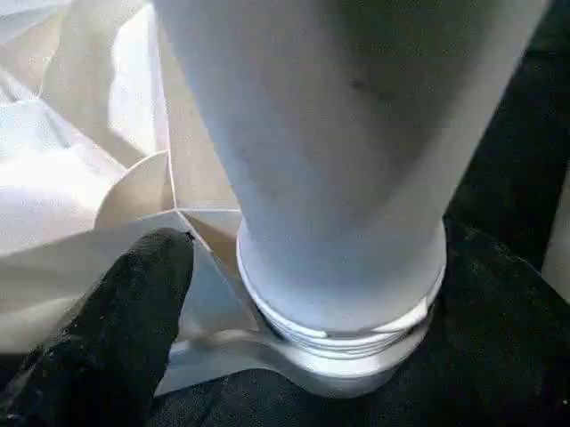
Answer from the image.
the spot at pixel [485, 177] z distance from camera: 7.7 in
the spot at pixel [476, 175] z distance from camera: 7.8 in
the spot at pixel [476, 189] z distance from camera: 7.5 in
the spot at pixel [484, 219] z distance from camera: 6.9 in
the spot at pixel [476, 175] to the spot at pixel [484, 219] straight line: 1.4 in
